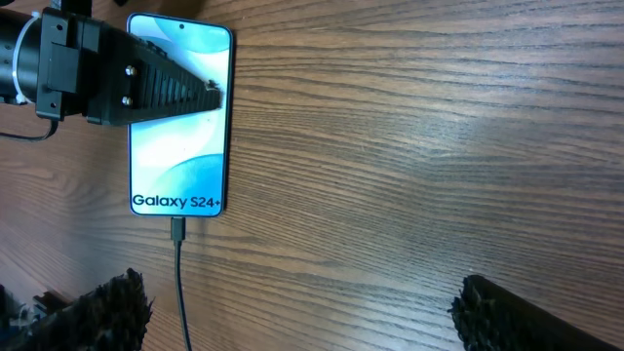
the phone located at <176, 144> lateral side: left
